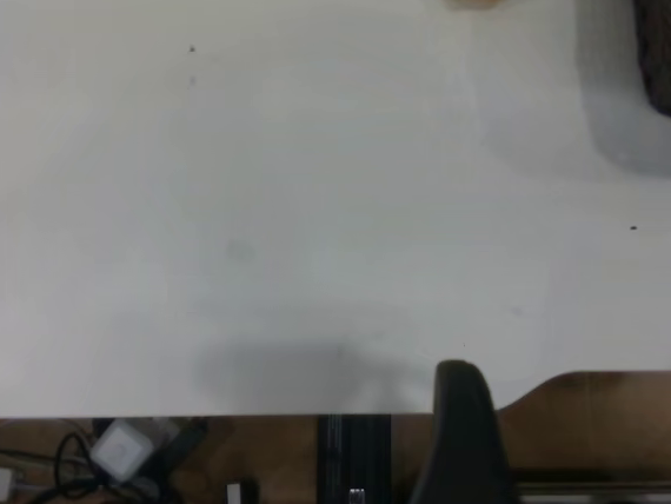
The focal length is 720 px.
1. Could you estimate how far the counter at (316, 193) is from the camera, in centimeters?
45.3 cm.
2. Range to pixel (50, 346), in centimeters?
44.2 cm.
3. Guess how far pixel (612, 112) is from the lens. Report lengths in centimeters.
45.9 cm.
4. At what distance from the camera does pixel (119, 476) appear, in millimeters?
1187 mm.
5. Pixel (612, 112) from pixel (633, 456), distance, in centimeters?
98.8 cm.
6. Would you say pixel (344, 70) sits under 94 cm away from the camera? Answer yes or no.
Yes.
